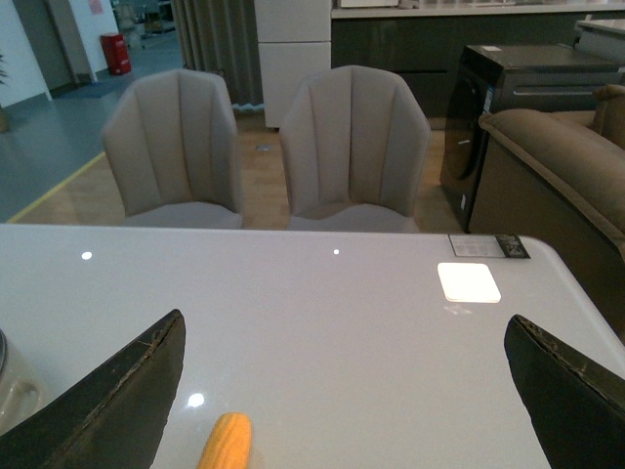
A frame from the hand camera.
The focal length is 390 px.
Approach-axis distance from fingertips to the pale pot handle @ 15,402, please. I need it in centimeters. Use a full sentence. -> The axial distance from the jaws to the pale pot handle @ 15,402 is 16.2 cm.
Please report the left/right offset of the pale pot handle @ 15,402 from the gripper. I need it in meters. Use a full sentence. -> To line the gripper up with the pale pot handle @ 15,402, it needs to move 0.290 m left.
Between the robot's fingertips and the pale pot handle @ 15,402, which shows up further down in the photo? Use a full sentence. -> The pale pot handle @ 15,402 is further down in the photo.
